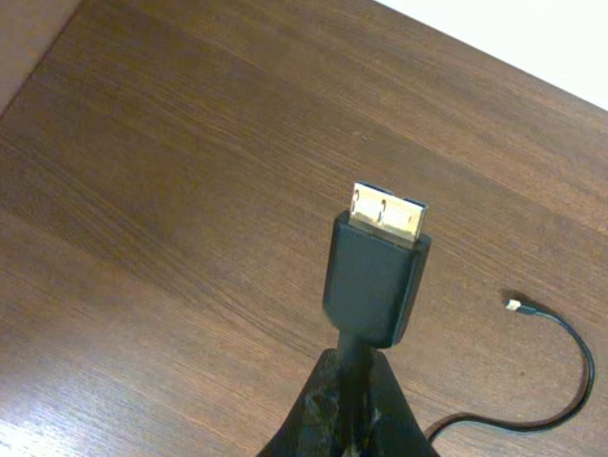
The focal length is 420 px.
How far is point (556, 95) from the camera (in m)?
0.518
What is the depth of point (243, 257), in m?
0.462
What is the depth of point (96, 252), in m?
0.455
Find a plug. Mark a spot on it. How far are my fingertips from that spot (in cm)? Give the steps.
Where the fingertips would meet: at (357, 373), depth ≈ 9.5 cm
Plug: at (379, 251), depth ≈ 7.9 cm
Forward = object depth − fingertip depth = 7.9 − 9.5 = -1.6 cm
Right of the fingertips ≈ 0.4 cm
Down from the fingertips ≈ -2.9 cm
Distance = √(forward² + right² + down²) = √((-1.6)² + 0.4² + (-2.9)²) = 3.3 cm
